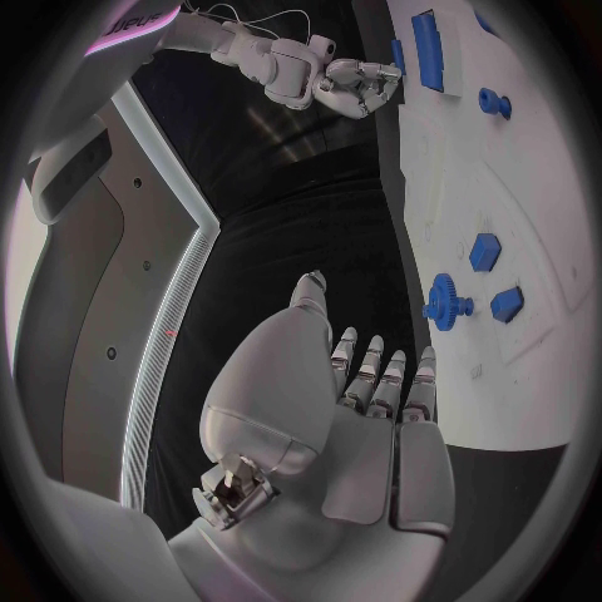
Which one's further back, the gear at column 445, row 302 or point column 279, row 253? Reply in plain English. As for the gear at column 445, row 302 and point column 279, row 253, the farther away is point column 279, row 253.
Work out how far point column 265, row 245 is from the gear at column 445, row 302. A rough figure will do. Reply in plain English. The direct distance between point column 265, row 245 and the gear at column 445, row 302 works out to 105 centimeters.
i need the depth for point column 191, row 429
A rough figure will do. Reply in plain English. The distance between the lens and point column 191, row 429 is 67 centimeters.
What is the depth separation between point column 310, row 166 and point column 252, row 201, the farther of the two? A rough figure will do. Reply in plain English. Along the viewing axis, point column 252, row 201 lies beyond point column 310, row 166 by 29 centimeters.
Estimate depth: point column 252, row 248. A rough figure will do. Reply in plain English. In camera coordinates, point column 252, row 248 has a depth of 112 centimeters.
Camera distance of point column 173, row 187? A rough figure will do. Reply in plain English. The estimated depth of point column 173, row 187 from the camera is 107 centimeters.
